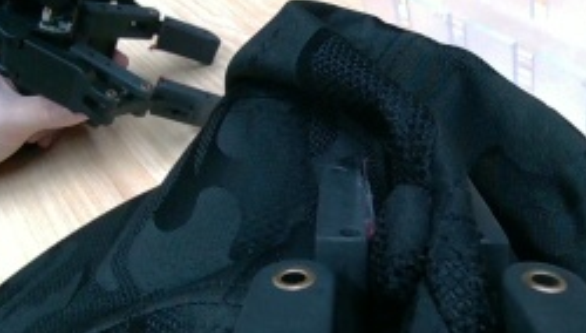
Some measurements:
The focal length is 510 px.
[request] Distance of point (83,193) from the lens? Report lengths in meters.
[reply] 0.325 m
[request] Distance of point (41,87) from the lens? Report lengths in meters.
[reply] 0.293 m
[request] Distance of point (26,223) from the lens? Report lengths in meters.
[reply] 0.321 m
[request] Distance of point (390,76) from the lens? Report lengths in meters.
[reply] 0.111 m
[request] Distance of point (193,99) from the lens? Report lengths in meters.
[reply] 0.314 m
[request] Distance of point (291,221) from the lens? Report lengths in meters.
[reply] 0.120 m
